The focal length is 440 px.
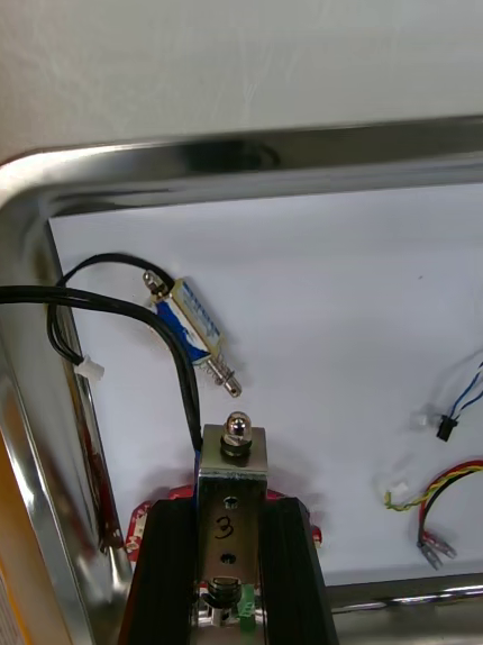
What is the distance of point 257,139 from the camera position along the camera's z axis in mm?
125

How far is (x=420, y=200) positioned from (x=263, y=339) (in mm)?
81

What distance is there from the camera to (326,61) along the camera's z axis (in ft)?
0.477

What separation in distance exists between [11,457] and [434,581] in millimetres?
227

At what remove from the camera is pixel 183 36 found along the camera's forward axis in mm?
139

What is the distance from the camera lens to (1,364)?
14.9 centimetres

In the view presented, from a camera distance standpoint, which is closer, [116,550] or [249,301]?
[249,301]

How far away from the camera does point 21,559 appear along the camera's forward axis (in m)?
0.225

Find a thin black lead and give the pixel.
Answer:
(187, 387)

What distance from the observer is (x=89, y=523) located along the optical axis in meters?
0.201

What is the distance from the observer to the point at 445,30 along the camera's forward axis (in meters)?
0.145

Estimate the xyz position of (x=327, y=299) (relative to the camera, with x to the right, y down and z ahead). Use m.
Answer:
(0.034, -0.009, 0.178)

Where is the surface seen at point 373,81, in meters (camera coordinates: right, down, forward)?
(0.046, -0.083, 0.149)

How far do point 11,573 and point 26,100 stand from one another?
22.6 cm

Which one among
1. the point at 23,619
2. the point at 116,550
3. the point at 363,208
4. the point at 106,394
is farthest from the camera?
the point at 23,619

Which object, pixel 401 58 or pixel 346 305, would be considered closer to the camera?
pixel 401 58

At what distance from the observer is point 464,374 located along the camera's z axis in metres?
0.197

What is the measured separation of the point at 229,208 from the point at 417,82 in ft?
0.257
